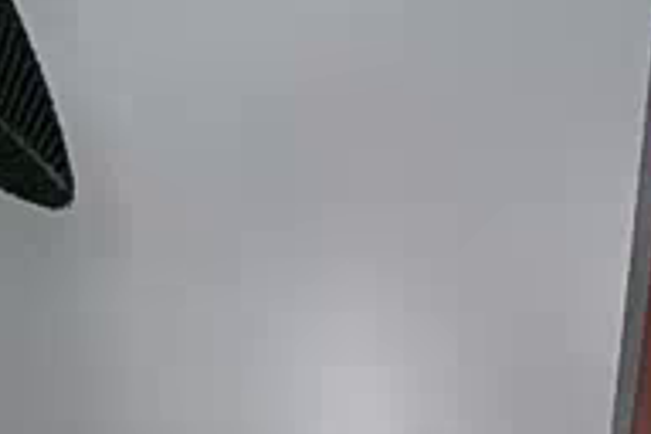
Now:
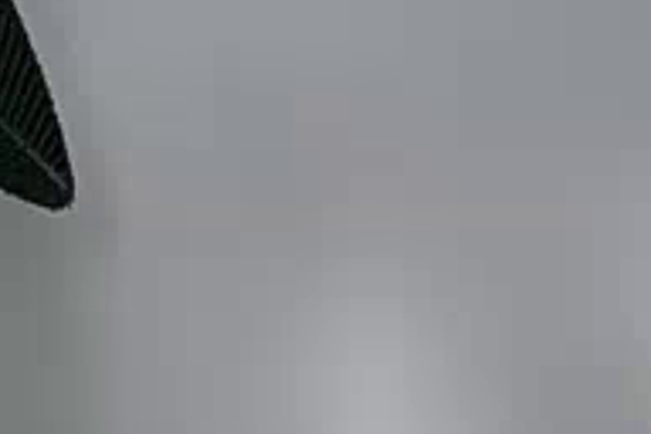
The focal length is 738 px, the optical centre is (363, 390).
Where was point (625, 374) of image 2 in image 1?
[572, 363]
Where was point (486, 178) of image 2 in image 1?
[416, 168]
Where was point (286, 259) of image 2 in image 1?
[209, 250]
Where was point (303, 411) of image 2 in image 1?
[235, 403]
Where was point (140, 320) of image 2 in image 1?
[57, 312]
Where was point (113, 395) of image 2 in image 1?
[32, 388]
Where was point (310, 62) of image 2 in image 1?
[225, 52]
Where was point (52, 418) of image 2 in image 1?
out of view
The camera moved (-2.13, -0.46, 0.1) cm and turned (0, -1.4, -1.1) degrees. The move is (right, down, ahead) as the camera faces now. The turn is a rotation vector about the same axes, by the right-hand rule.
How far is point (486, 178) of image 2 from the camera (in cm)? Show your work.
Match in image 1: (416, 168)
Lens distortion: small
Corrected for the turn = (416, 168) rotated by (0, 1.4, 1.1) degrees = (438, 169)
Parallax in x = 438 - 486 = -48 px
Pixels from centre = 438 - 363 = 75 px
Depth = (focal length × move right - pixels from centre × move ahead) / parallax = (738 × (-2.13) - 75 × 0.1) / (-48) = (-1571.94 - 7.5) / (-48) = -1579.44 / (-48) = 32.9 cm
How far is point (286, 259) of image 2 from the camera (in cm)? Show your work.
Match in image 1: (209, 250)
Lens distortion: small
Corrected for the turn = (209, 250) rotated by (0, 1.4, 1.1) degrees = (230, 248)
Parallax in x = 230 - 286 = -56 px
Pixels from centre = 230 - 363 = -133 px
Depth = (focal length × move right - pixels from centre × move ahead) / parallax = (738 × (-2.13) - (-133) × 0.1) / (-56) = (-1571.94 - (-13.3)) / (-56) = -1558.64 / (-56) = 27.8 cm
